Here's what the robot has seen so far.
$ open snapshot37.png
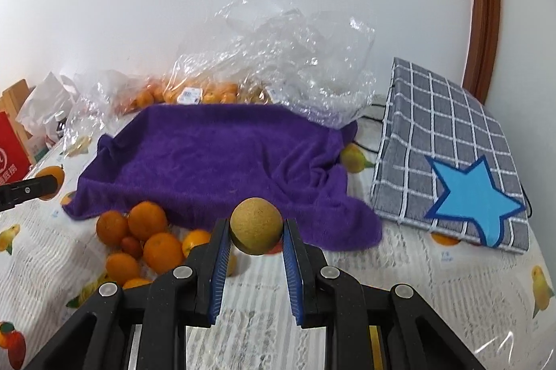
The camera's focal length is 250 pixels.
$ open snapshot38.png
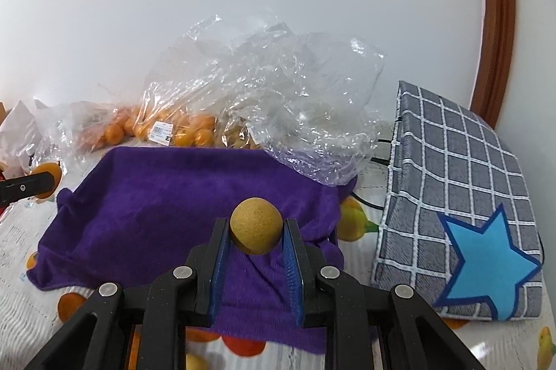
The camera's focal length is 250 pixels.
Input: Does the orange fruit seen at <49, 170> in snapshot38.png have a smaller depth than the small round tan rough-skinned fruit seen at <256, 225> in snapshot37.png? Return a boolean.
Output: false
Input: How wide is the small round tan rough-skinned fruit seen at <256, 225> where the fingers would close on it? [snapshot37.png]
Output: about 2.5 centimeters
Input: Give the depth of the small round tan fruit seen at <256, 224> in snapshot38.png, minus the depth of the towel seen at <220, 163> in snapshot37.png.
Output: -22.1 centimeters
